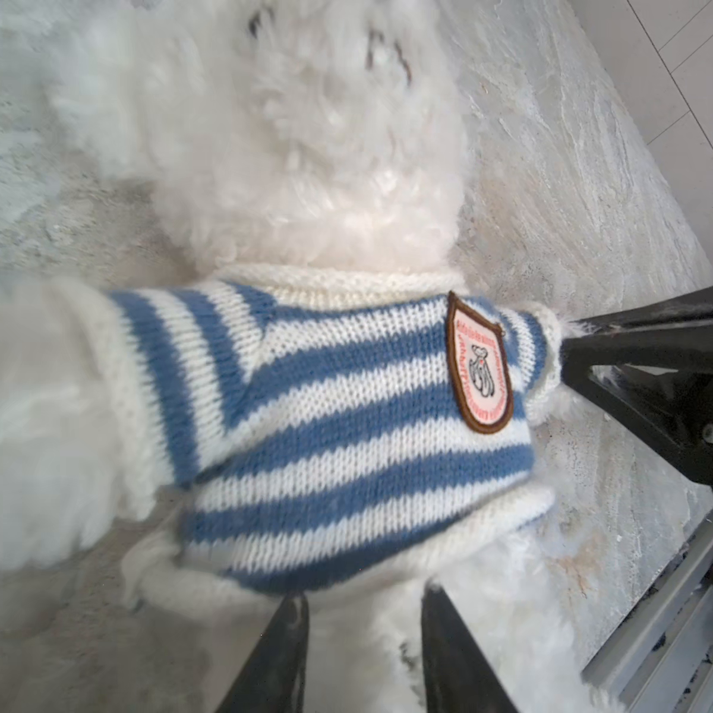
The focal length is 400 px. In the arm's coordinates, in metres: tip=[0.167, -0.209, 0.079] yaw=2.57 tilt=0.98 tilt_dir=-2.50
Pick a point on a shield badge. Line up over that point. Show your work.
Shield badge: at (480, 364)
Where the gripper would land: (268, 597)
Offset right in the picture ~ 0.037 m
Offset up in the picture ~ 0.063 m
Picture right, in the arm's axes = (cos(yaw), sin(yaw)) = (cos(2.57), sin(2.57)) = (-0.841, 0.541)
Picture up, in the arm's axes = (-sin(yaw), cos(yaw)) = (-0.541, -0.841)
Move = offset right * picture right + offset up * picture up = 0.037 * (-0.841, 0.541) + 0.063 * (-0.541, -0.841) = (-0.065, -0.033) m
Target = tip + move = (0.167, -0.209) + (-0.065, -0.033) = (0.102, -0.242) m
Length of the move = sqrt((-0.065)**2 + (-0.033)**2) = 0.073 m
Already lined up (within 0.02 m)? 0.073 >= 0.02, so no
